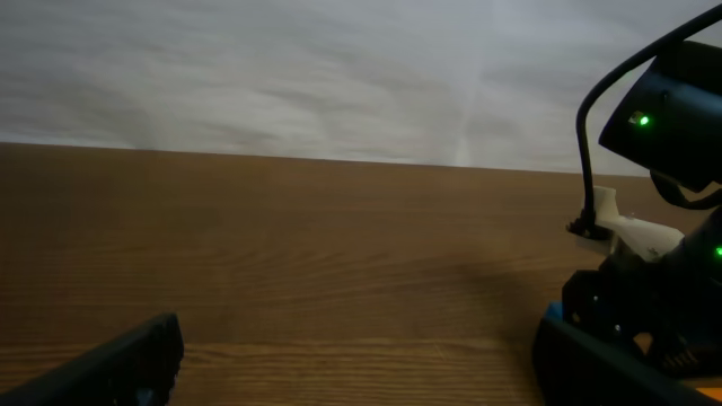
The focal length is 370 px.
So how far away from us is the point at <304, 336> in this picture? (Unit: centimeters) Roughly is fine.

31 cm

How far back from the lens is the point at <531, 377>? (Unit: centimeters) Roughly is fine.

30 cm

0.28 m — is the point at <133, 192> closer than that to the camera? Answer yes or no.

No

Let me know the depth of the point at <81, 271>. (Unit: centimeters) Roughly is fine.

35 cm

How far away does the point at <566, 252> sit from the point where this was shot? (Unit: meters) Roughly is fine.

0.46 m

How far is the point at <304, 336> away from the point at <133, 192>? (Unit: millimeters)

325 mm

